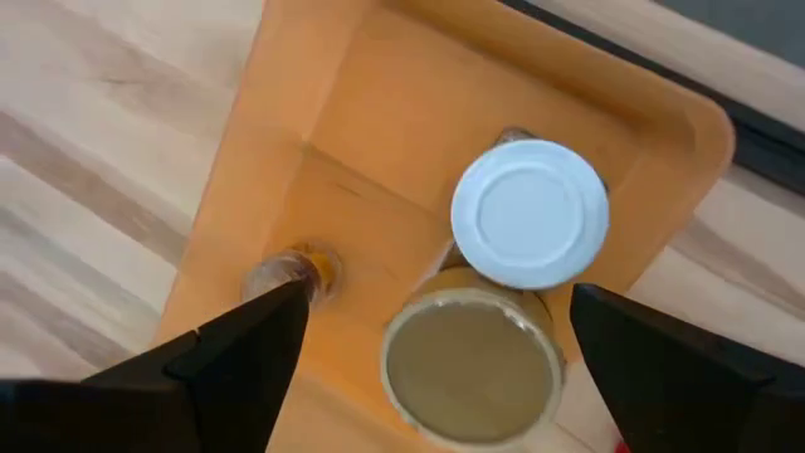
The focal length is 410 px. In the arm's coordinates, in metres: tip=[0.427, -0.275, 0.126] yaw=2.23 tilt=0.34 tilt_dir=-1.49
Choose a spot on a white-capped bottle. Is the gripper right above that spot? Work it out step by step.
White-capped bottle: at (530, 215)
Where the gripper would land: (456, 274)
Offset right in the picture ≈ 0.022 m
Offset up in the picture ≈ 0.020 m
Picture right, in the arm's axes = (cos(yaw), sin(yaw)) = (cos(2.23), sin(2.23)) = (-0.612, 0.790)
Picture up, in the arm's axes = (-sin(yaw), cos(yaw)) = (-0.790, -0.612)
Move = offset right × picture right + offset up × picture up = 0.022 × (-0.612, 0.790) + 0.020 × (-0.790, -0.612) = (-0.029, 0.005) m
New position = tip + move = (0.427, -0.275) + (-0.029, 0.005) = (0.398, -0.270) m
Length of the move = √((-0.029)² + 0.005²) = 0.029 m
Lined up (within 0.02 m)? 0.029 ≥ 0.02, so no
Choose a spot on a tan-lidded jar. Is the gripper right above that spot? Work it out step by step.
Tan-lidded jar: at (473, 363)
Where the gripper would land: (456, 274)
Offset right in the picture ≈ 0.008 m
Offset up in the picture ≈ -0.028 m
Picture right, in the arm's axes = (cos(yaw), sin(yaw)) = (cos(2.23), sin(2.23)) = (-0.612, 0.790)
Picture up, in the arm's axes = (-sin(yaw), cos(yaw)) = (-0.790, -0.612)
Move = offset right × picture right + offset up × picture up = 0.008 × (-0.612, 0.790) + (-0.028) × (-0.790, -0.612) = (0.017, 0.023) m
New position = tip + move = (0.427, -0.275) + (0.017, 0.023) = (0.444, -0.252) m
Length of the move = √(0.017² + 0.023²) = 0.029 m
Lined up (within 0.02 m)? 0.029 ≥ 0.02, so no
